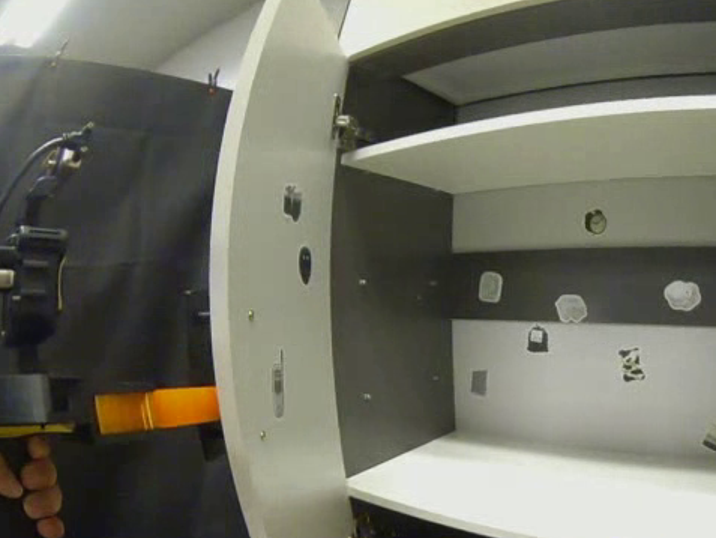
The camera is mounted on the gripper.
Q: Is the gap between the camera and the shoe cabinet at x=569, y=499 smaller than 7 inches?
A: nope
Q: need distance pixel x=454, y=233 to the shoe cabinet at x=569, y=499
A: The distance is about 17.7 inches.
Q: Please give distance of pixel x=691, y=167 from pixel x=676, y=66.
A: Roughly 6.9 inches in a straight line.
